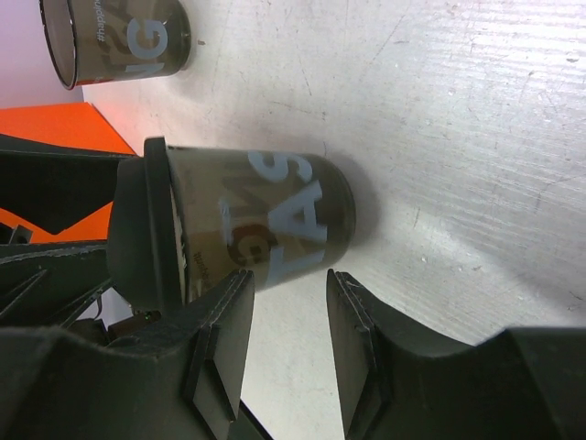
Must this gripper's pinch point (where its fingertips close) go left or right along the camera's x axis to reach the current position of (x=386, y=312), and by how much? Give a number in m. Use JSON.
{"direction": "right", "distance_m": 0.028}

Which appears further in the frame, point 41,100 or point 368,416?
point 41,100

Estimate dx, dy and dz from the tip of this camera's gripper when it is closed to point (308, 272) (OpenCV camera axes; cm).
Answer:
(1.2, 0.9, 4.0)

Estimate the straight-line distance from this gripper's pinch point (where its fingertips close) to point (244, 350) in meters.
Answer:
0.04

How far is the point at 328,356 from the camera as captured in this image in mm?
254

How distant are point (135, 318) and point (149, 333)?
20.12 inches

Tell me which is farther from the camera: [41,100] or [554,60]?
[41,100]

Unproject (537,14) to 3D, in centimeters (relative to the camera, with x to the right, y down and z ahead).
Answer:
(8.6, -7.2, 12.5)

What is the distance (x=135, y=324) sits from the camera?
20.65 inches

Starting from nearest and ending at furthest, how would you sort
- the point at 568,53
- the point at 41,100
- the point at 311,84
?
the point at 568,53 < the point at 311,84 < the point at 41,100

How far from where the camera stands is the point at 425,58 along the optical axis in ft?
0.52

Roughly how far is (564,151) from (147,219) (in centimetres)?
15.3

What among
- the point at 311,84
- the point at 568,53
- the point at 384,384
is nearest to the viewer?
the point at 384,384

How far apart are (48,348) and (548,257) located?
16.2cm

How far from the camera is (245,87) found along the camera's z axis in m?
0.26

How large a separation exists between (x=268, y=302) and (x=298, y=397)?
0.270 ft

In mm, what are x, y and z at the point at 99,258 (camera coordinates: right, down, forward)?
(-84, 17, 157)

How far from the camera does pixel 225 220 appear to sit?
141mm

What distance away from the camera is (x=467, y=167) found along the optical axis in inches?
6.08

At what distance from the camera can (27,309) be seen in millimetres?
152

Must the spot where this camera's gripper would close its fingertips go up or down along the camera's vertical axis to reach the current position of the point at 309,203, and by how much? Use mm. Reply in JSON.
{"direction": "up", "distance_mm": 26}

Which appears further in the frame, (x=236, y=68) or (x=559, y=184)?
(x=236, y=68)

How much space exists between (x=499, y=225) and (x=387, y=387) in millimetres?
112

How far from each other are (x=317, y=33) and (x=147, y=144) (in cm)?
11.5

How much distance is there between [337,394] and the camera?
25.6 cm

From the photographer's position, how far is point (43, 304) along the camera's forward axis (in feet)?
0.51

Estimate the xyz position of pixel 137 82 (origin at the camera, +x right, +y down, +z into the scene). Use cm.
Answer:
(-17.1, -15.2, 40.0)
